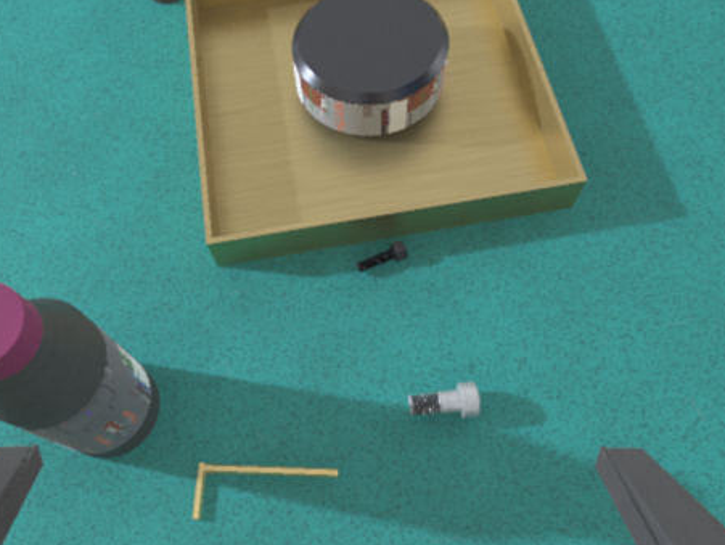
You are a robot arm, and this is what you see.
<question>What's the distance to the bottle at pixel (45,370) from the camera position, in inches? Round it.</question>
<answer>Roughly 8 inches</answer>
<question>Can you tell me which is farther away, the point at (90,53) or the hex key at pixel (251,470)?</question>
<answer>The point at (90,53)</answer>
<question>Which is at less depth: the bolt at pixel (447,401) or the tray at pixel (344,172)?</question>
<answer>The bolt</answer>
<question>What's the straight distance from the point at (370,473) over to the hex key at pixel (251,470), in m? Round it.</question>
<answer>Roughly 0.05 meters</answer>
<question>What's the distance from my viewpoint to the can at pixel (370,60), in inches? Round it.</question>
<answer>Roughly 13 inches</answer>
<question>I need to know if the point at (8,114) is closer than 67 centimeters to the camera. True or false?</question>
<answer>True</answer>
